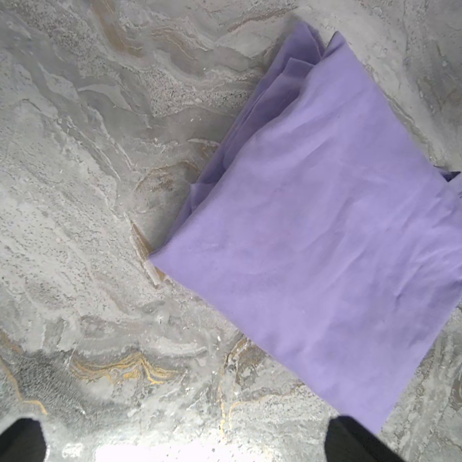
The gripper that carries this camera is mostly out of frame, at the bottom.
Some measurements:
Input: Looking down the gripper's axis, how far ahead of the tips is the lavender cloth at 326,240? Answer in a sentence.
Output: Moving straight along its axis, the tool tip reaches the level of the lavender cloth at 326,240 after 16.4 centimetres.
Input: The lavender cloth at 326,240, relative to the gripper: left side or right side? Answer in a sentence.
Output: To bring the tool in line with the lavender cloth at 326,240, nudge it right.
